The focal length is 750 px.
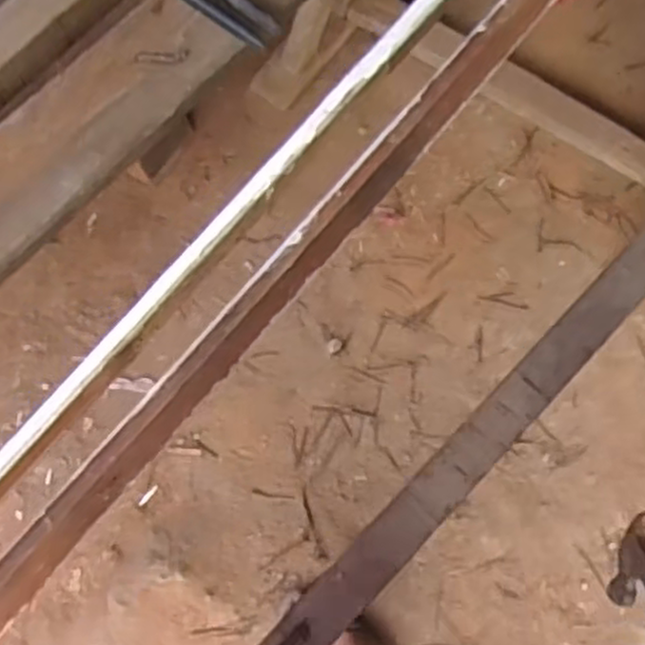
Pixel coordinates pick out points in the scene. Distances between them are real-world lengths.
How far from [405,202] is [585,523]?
673 mm

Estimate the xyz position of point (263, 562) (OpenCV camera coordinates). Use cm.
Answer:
(-9.6, 39.7, 127.8)

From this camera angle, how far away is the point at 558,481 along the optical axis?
1332mm

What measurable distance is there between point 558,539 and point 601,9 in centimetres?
109.0

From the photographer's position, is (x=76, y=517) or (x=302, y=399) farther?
(x=302, y=399)

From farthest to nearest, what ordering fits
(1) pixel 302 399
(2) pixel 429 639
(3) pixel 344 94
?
1. (1) pixel 302 399
2. (2) pixel 429 639
3. (3) pixel 344 94

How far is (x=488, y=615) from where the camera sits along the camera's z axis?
49.93 inches

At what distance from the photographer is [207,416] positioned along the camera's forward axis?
1.35m

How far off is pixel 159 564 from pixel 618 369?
0.86m

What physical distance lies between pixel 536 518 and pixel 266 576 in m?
0.47

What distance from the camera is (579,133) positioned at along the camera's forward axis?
1.47m

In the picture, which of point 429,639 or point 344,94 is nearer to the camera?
point 344,94

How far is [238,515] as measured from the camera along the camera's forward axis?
1311mm

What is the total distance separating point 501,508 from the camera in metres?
1.31

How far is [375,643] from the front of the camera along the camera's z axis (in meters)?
1.17

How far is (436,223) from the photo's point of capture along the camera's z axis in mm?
1465

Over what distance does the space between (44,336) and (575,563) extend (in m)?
1.04

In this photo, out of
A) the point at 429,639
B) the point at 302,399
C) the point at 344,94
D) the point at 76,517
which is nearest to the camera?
the point at 76,517

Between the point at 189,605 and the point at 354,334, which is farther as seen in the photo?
the point at 354,334

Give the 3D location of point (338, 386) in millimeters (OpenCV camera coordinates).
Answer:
(29, 116, 1378)

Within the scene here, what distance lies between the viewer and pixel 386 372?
54.92 inches

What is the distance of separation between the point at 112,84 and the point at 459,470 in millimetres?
422

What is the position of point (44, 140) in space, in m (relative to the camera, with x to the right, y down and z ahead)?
(-0.227, -0.149, 0.610)
